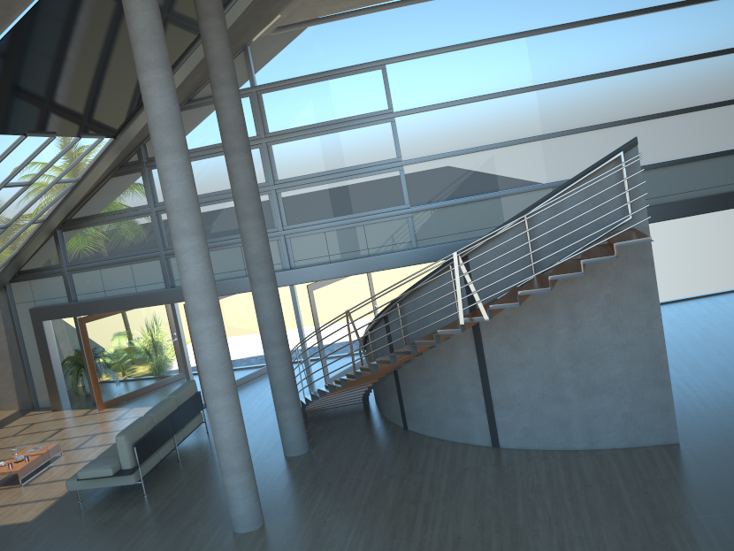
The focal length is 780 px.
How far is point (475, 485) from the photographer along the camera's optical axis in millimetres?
9221

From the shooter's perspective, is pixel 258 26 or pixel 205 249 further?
pixel 258 26

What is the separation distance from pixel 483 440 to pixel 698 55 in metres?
8.40

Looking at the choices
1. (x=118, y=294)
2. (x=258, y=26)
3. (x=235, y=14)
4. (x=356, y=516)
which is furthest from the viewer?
(x=118, y=294)

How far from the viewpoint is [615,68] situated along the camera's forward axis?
46.7 feet

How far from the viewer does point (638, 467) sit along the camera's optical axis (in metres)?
8.96

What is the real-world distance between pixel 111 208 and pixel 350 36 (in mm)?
5888

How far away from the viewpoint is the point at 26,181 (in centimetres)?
1269

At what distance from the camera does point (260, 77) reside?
1457 cm

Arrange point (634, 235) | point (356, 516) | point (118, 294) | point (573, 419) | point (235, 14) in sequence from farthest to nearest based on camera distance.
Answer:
point (118, 294)
point (235, 14)
point (573, 419)
point (356, 516)
point (634, 235)

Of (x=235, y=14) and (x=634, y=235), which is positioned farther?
(x=235, y=14)

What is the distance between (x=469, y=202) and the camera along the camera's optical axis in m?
14.5

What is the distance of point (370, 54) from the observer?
1428cm

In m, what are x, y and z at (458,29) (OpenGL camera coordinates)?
(1.65, 4.43, -14.16)

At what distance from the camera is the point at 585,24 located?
14.1m

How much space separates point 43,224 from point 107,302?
6.52 feet

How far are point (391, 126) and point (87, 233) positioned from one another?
21.8 feet

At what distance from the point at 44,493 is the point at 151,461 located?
1.85 metres

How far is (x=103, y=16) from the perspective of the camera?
31.8 ft

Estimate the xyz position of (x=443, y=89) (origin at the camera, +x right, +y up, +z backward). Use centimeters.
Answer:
(139, 338, -1427)

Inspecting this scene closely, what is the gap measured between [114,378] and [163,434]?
5349mm

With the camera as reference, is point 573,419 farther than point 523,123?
No

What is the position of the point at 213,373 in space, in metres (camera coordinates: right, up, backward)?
(-1.73, -1.10, -8.79)
